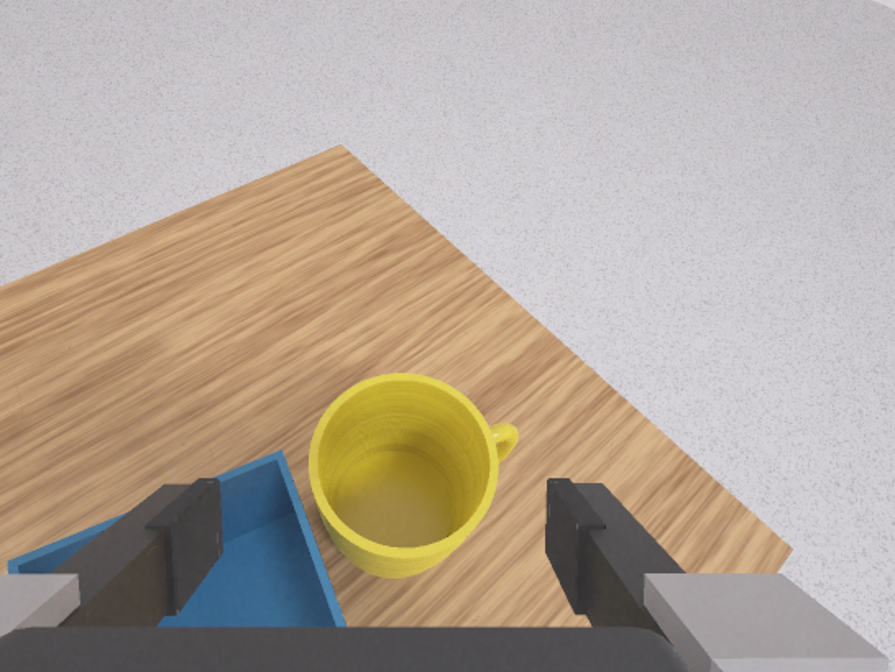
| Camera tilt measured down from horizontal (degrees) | 56 |
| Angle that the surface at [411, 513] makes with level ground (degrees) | 0 |
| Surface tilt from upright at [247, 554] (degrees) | 90 |
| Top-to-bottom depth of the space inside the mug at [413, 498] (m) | 0.10 |
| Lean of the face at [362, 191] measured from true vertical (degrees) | 90 |
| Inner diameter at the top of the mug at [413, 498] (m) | 0.09 |
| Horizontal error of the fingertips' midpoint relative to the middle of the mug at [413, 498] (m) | 0.06 |
